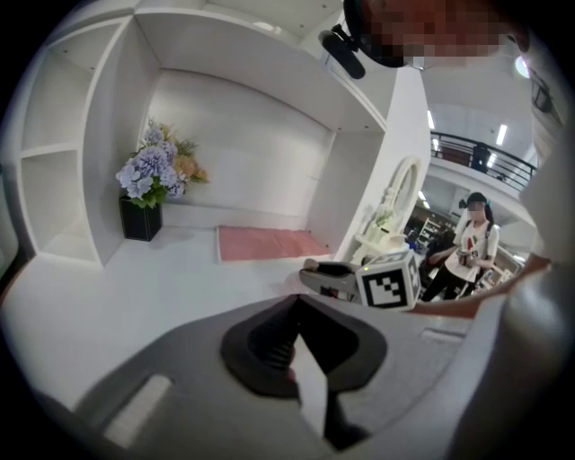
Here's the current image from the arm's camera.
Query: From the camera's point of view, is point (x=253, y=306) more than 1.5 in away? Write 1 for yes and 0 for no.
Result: 1
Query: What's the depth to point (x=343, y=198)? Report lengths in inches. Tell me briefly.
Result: The camera depth at point (x=343, y=198) is 19.2 in.
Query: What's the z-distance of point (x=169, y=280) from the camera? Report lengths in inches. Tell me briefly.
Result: The camera depth at point (x=169, y=280) is 8.4 in.
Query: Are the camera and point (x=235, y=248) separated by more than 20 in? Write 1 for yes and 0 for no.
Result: 0
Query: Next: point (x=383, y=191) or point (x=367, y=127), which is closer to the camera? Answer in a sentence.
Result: In the depth comparison of point (x=383, y=191) and point (x=367, y=127), the closer one is point (x=367, y=127).
